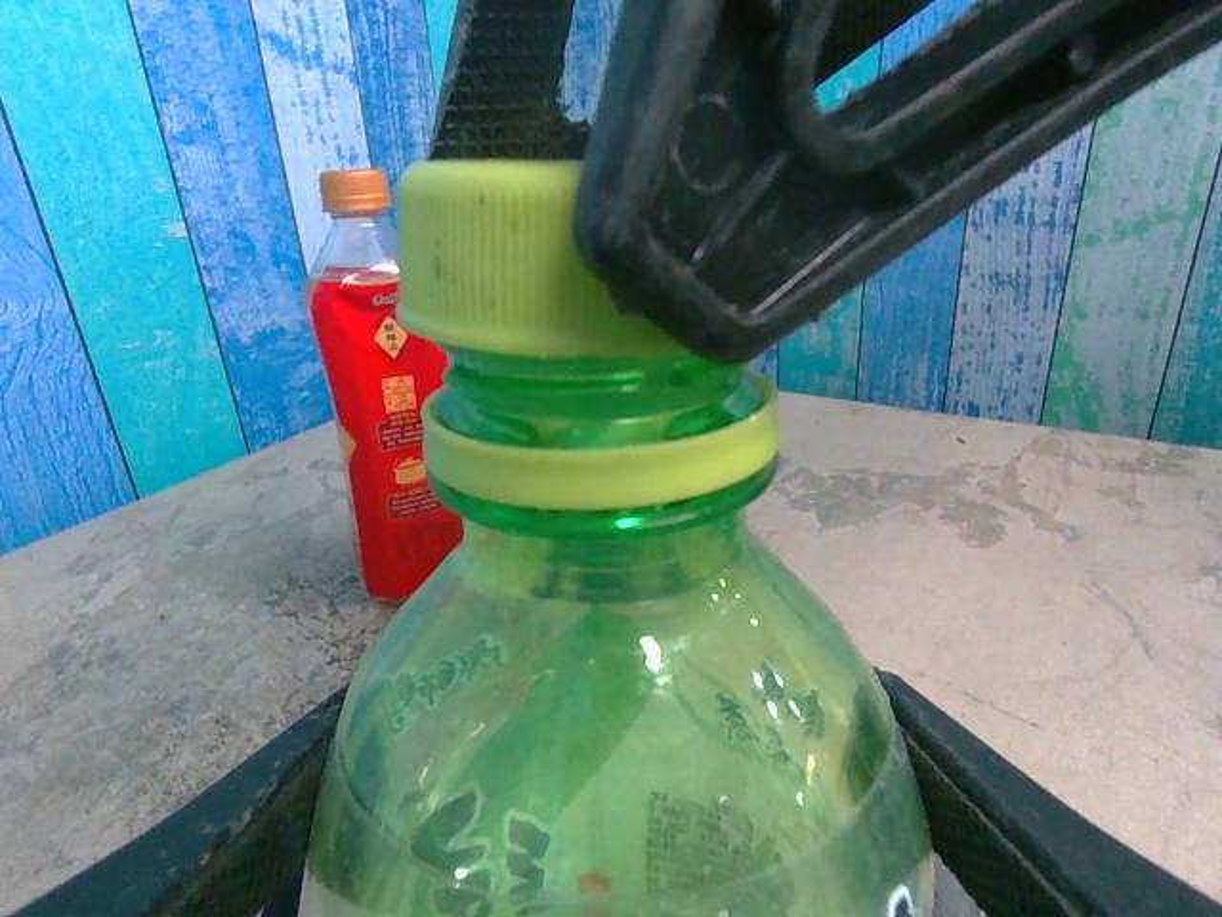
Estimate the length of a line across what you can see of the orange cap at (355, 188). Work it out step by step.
True size ≈ 2.1 cm
Endpoints: (355, 169), (355, 216)
Apparent size = 216 − 169 = 47 px
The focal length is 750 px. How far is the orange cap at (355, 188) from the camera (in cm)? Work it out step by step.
Distance from the camera = focal length × true size ÷ apparent size = 750 × 2.1 ÷ 47 = 33.5 cm
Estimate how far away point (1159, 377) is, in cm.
59.8
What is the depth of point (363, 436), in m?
0.364
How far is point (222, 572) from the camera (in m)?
0.440
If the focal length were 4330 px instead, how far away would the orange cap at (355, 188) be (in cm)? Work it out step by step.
Distance from the camera = focal length × true size ÷ apparent size = 4330 × 2.1 ÷ 47 = 193.5 cm
